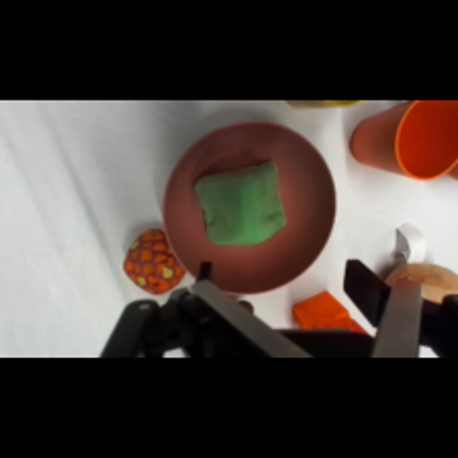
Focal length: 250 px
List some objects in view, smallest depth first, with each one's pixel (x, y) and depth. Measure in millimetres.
green cloth bag: [244, 207]; 249 mm
orange patterned ball: [150, 260]; 250 mm
reddish brown plate: [307, 182]; 270 mm
orange cup: [418, 140]; 281 mm
wooden round object: [436, 283]; 301 mm
orange block: [322, 311]; 328 mm
white plastic object: [409, 244]; 329 mm

